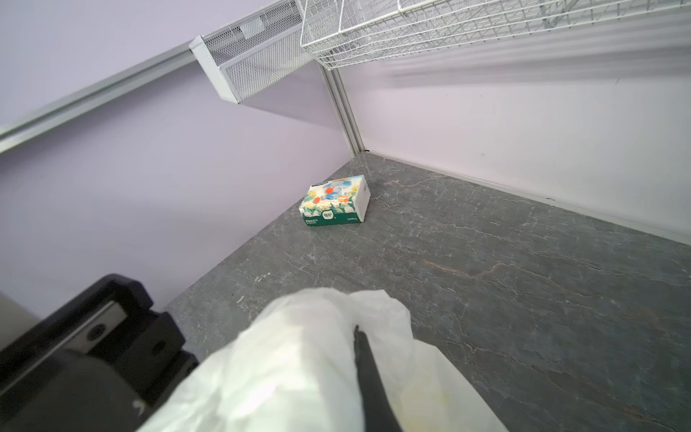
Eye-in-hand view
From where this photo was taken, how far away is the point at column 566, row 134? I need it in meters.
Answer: 0.342m.
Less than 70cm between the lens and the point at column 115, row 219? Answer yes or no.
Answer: Yes.
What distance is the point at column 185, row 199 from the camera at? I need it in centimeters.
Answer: 55.3cm.
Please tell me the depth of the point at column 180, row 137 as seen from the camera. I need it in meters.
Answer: 0.519m.
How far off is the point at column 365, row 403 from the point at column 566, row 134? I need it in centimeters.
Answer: 43.7cm.
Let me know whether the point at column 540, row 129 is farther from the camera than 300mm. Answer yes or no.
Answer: Yes.
